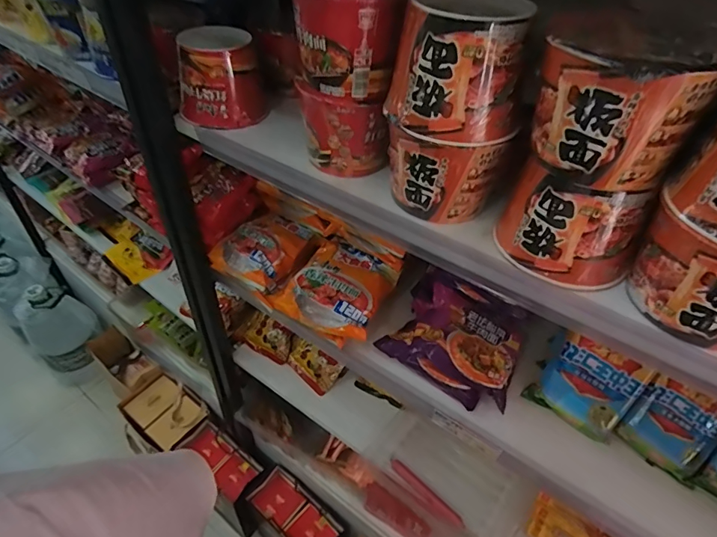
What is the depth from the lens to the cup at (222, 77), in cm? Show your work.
Opposite edges: (222, 25), (222, 129)
Actual span parallel to the image plane: about 15.6 cm
Apparent span = 129 - 25 = 104 px
Focal length: about 450 px
Distance = focal length * actual span / apparent span = 450 * 15.6 / 104 = 67.5 cm
